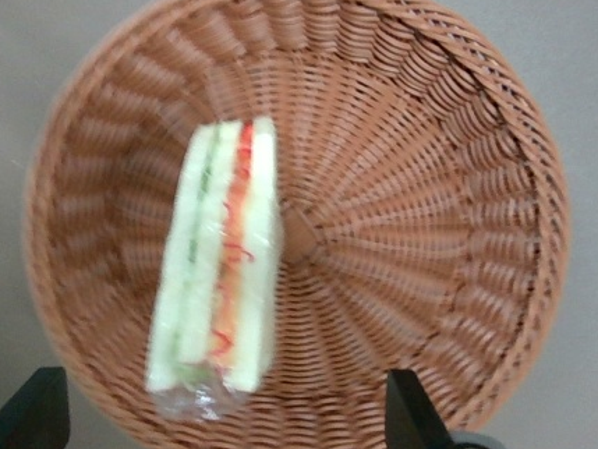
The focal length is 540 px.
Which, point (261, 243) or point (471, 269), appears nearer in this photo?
point (261, 243)

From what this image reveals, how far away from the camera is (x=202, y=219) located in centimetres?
26.7

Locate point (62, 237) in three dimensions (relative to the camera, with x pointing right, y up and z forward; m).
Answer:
(-0.139, -0.008, 0.310)

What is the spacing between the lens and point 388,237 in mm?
332

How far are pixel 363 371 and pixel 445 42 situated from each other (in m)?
0.205

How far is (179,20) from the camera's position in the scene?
0.271 meters

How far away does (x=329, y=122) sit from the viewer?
0.320 m

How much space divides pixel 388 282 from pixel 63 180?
202 mm

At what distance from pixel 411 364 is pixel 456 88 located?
6.72 inches

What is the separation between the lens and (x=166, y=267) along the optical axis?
0.257 m

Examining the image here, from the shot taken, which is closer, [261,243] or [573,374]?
[261,243]

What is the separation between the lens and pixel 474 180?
1.049 ft

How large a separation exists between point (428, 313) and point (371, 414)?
72 mm

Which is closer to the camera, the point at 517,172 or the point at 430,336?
the point at 517,172

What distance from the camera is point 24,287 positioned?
0.358m

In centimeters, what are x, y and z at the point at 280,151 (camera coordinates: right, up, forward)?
(-1.1, 4.4, 32.4)

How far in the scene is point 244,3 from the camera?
273mm

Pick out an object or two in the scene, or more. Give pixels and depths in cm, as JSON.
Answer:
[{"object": "basket", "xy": [449, 282], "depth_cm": 33.9}, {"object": "sandwich", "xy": [216, 268], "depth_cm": 25.4}]
